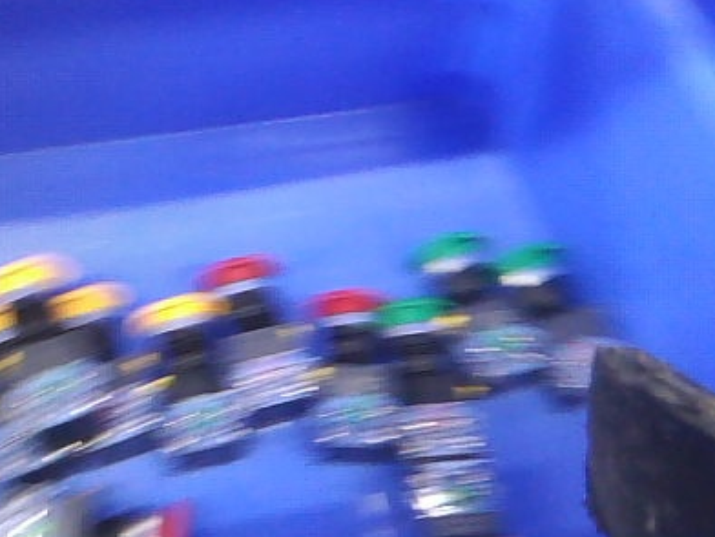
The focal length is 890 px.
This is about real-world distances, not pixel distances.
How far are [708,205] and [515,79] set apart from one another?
15.4cm

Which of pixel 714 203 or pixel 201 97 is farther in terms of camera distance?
pixel 201 97

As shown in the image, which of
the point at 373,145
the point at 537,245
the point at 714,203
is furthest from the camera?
the point at 373,145

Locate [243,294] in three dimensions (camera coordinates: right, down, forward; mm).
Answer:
(-55, 13, 427)

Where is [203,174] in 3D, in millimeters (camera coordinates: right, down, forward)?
(-85, -52, 488)

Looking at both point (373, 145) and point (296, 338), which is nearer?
point (296, 338)

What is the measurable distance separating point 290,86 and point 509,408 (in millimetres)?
205

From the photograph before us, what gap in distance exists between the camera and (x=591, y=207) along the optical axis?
1.457ft

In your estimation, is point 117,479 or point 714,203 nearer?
point 714,203

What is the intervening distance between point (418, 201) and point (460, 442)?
0.485ft

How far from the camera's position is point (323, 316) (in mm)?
429

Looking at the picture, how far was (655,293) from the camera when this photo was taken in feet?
1.352

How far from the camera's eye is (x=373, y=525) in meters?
0.412

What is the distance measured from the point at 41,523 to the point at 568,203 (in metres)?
0.289

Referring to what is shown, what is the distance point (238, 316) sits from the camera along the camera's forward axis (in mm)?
424

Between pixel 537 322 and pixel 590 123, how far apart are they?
9.7 cm

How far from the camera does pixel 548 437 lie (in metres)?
0.445

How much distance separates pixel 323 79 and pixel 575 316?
0.602 feet

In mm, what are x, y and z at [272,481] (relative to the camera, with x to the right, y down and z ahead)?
(-39, 97, 415)

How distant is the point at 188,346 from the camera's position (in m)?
0.411

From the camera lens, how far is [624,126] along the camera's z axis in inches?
15.95

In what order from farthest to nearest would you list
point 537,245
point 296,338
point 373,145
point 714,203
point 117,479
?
point 373,145, point 537,245, point 296,338, point 117,479, point 714,203

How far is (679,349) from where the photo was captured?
404 mm
